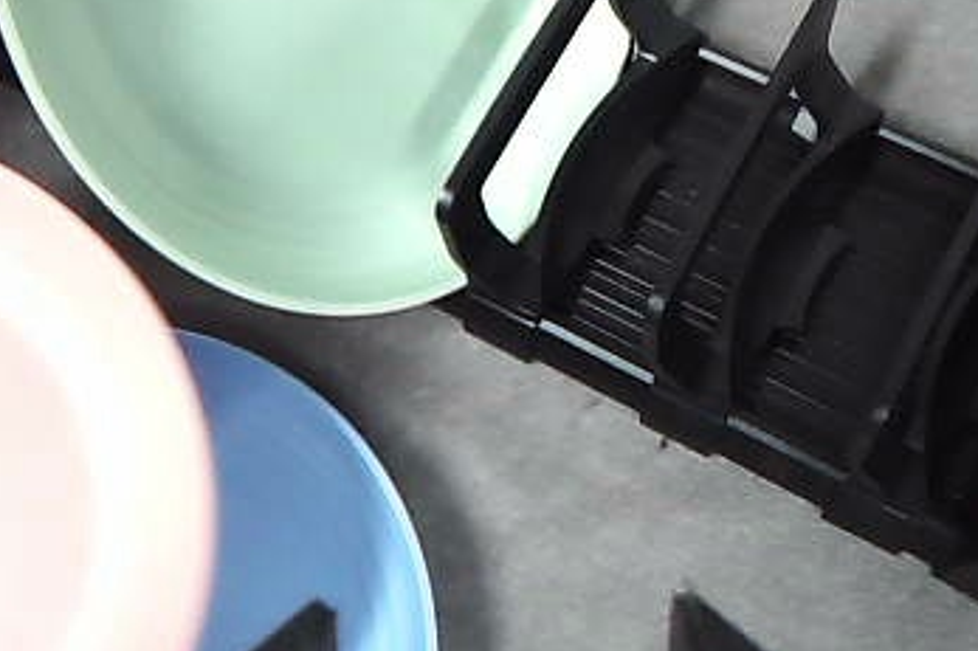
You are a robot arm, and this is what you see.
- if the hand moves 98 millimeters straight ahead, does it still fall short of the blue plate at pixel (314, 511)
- Yes
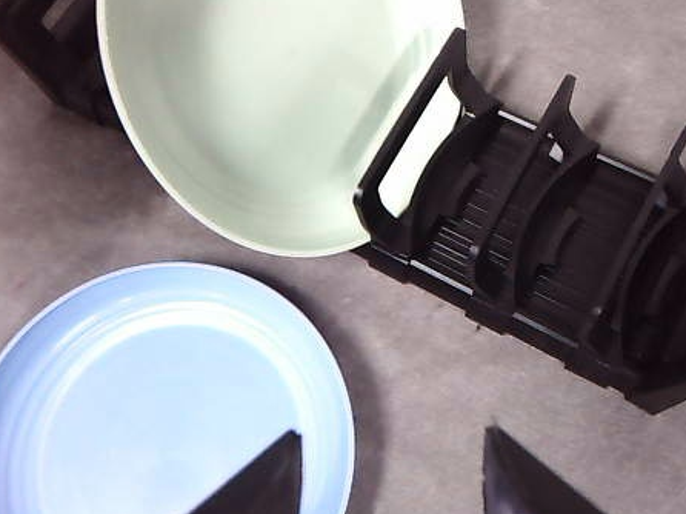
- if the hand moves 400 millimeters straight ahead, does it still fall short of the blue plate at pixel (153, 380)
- No
